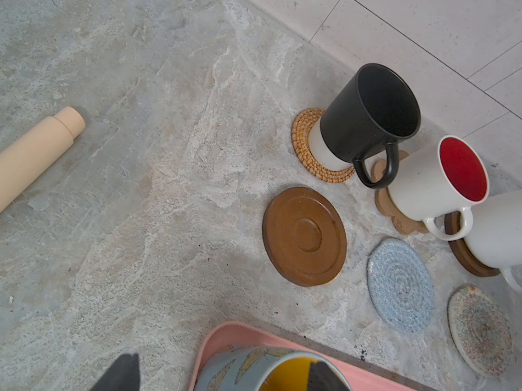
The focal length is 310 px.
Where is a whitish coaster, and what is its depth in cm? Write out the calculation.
Position in the image: (480, 332)
Opposite edges: (450, 298), (509, 365)
Apparent size = sqrt((509 - 450)^2 + (365 - 298)^2) = 89 px
Real size: about 11.2 cm
Distance = focal length * real size / apparent size = 310 * 11.2 / 89 = 39.0 cm
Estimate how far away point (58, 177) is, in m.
0.298
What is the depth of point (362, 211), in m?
0.419
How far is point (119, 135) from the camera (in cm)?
33.4
